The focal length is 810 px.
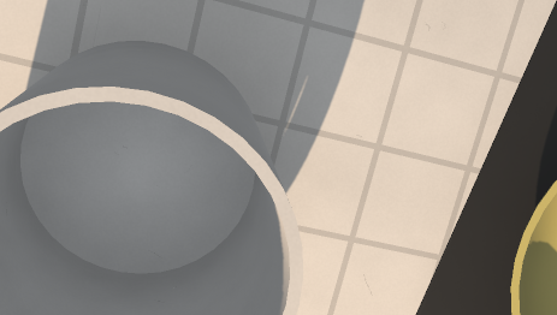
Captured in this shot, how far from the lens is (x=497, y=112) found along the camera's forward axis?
284mm

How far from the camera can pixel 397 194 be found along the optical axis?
11.30 inches

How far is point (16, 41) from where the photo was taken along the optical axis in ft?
0.862

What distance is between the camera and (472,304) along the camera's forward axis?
0.299m

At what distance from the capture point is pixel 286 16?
0.269m

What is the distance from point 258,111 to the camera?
0.275 metres

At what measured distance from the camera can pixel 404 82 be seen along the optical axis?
27.8 centimetres

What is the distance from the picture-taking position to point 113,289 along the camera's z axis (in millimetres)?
263

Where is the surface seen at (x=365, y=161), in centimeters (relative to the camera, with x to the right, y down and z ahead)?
(3.0, 0.1, 28.3)
